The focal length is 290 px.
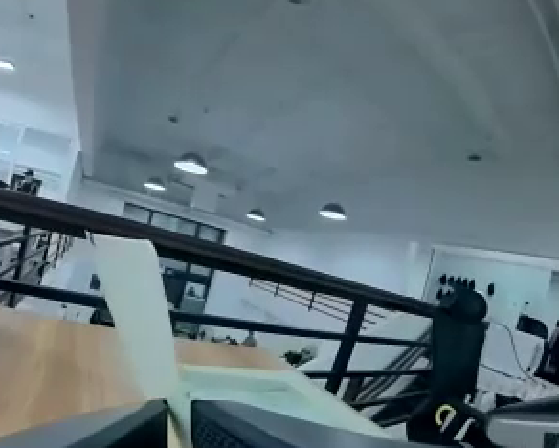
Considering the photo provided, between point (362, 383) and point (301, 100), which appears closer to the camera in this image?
point (362, 383)

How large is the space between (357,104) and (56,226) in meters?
4.53

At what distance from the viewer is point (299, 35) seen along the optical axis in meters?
3.26

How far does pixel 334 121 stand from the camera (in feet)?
16.16

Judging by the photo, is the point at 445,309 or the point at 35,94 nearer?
the point at 445,309

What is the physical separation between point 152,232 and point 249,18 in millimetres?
3323

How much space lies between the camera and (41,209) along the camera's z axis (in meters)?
0.56

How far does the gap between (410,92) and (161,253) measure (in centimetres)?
418.6

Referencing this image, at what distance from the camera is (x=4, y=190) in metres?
0.52

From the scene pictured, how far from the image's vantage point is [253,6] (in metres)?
2.89

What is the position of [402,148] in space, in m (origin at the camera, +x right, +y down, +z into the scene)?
(2.216, -1.339, 5.265)

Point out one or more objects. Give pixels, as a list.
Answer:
- folder (134, 297)

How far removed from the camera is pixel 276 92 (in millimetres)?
4410

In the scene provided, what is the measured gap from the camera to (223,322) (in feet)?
2.97

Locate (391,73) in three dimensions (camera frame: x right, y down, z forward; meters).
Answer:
(1.480, -1.879, 3.615)

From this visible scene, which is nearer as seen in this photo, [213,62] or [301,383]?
[301,383]

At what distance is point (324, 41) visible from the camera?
3287 mm

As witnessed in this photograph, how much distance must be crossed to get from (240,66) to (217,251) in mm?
3816
